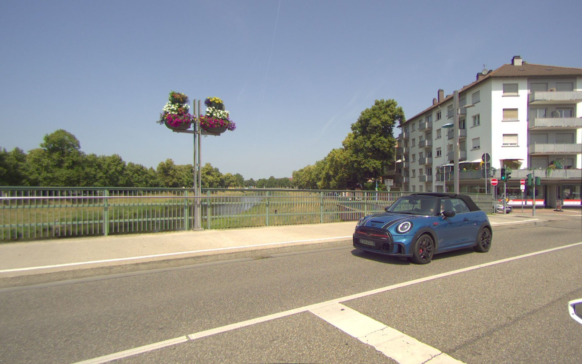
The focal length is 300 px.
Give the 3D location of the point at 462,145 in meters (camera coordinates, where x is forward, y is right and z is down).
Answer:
(40.95, 23.18, -5.07)

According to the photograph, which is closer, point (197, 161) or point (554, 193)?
point (197, 161)

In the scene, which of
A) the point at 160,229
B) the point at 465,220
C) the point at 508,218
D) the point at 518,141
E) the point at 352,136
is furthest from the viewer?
the point at 352,136

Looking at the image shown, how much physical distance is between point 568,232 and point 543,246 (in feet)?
16.0

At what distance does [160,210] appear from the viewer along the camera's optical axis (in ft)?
28.8

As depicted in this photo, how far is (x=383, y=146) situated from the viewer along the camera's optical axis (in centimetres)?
5245

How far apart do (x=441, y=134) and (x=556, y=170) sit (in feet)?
50.3

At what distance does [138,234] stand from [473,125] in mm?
41577

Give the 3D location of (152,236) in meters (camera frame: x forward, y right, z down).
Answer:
(8.05, -3.79, 1.34)

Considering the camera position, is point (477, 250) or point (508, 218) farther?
point (508, 218)

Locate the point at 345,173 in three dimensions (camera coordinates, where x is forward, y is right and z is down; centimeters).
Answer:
(6068, 1061, -216)

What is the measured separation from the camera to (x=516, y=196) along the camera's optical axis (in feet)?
115

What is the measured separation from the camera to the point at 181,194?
9066 millimetres

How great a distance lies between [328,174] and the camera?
73.6 meters

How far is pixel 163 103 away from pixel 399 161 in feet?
190

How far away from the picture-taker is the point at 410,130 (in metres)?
57.7

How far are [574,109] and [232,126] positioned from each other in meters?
43.4

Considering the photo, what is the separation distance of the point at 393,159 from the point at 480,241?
62.6m

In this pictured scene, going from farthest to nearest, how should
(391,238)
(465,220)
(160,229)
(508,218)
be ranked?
(508,218) → (160,229) → (465,220) → (391,238)

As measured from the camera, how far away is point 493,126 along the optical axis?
3514cm

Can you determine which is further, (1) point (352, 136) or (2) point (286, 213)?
(1) point (352, 136)

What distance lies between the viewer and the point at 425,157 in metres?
49.7

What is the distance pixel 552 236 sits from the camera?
9936 mm
